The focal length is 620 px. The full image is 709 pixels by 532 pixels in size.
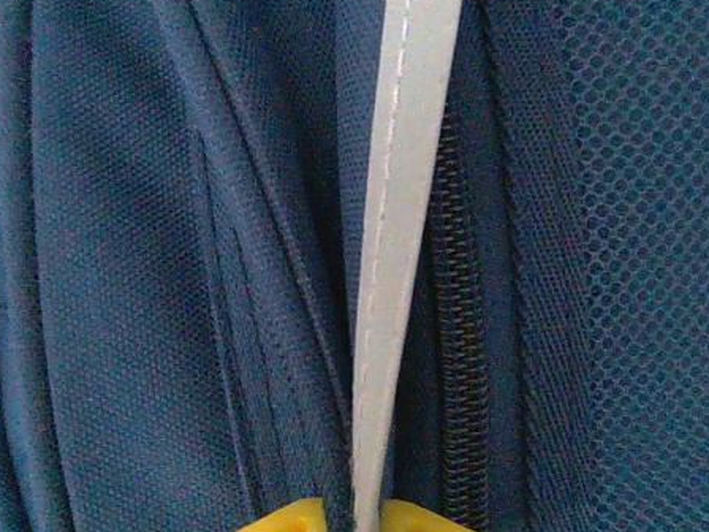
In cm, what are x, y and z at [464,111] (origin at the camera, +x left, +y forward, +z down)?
(-1.7, 9.6, -2.3)

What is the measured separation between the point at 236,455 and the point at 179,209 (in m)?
0.048

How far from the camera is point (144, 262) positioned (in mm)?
122

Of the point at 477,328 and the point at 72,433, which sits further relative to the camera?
the point at 72,433

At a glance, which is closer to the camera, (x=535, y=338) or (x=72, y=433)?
(x=535, y=338)

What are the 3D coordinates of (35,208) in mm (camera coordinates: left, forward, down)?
(64, 125, -11)

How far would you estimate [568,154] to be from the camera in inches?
3.91

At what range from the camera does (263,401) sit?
110 mm

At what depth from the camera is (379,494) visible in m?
0.074

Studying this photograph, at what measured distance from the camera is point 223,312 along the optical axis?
0.117 metres

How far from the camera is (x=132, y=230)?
122 millimetres

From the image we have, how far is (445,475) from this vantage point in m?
0.102

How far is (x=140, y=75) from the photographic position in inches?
4.81

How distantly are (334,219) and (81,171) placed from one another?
5.8 cm

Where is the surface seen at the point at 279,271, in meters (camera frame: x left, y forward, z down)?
(0.011, 0.091, 0.001)

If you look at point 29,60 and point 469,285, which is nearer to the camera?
point 469,285

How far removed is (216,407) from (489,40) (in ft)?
0.262

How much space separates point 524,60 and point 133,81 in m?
0.074

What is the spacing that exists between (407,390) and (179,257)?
5.2 centimetres

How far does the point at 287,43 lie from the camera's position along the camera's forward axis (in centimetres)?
10.4
